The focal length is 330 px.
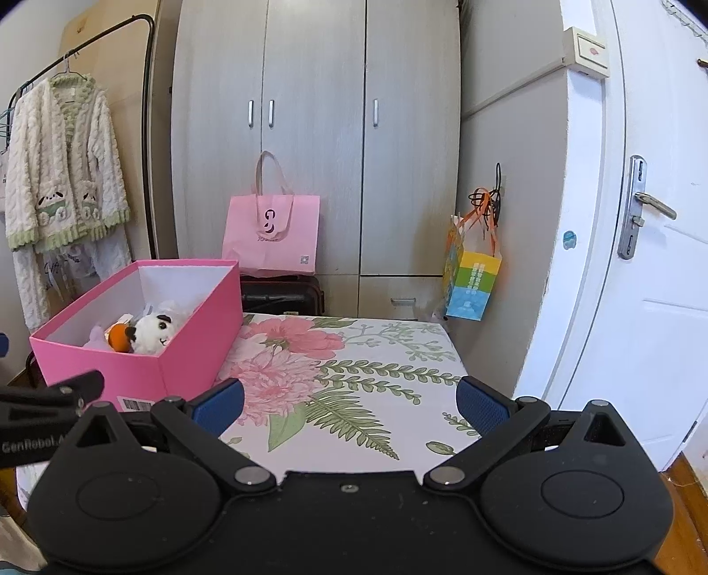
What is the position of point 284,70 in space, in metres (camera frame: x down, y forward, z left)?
(-0.813, 0.907, 0.222)

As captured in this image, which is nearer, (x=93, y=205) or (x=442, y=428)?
(x=442, y=428)

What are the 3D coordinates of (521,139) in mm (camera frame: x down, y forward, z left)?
(-403, 644, -417)

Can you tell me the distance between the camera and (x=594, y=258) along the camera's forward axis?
0.526m

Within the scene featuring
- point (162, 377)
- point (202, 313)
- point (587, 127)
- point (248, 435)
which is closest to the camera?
point (162, 377)

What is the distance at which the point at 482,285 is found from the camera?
79.3 centimetres

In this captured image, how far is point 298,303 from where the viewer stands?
1023 millimetres

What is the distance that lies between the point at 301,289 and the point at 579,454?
3.348ft

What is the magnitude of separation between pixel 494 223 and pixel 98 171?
140.4 centimetres

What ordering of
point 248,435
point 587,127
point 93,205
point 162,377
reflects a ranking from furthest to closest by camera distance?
point 93,205 → point 587,127 → point 248,435 → point 162,377

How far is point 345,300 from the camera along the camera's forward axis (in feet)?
4.194

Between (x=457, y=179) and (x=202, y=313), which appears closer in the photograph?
(x=202, y=313)

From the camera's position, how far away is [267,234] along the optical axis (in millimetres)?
1031

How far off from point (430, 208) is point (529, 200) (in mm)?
539

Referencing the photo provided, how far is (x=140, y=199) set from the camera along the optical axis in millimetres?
1153

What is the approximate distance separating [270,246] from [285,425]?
2.567 feet

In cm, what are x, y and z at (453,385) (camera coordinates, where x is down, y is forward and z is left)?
(10.5, 41.9, -14.0)

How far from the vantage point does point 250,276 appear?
110.3cm

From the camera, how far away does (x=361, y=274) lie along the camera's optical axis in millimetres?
1238

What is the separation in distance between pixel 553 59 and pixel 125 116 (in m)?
1.501

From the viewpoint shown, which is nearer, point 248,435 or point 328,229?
point 248,435

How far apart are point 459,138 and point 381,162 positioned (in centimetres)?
37.8

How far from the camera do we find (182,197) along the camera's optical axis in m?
1.066
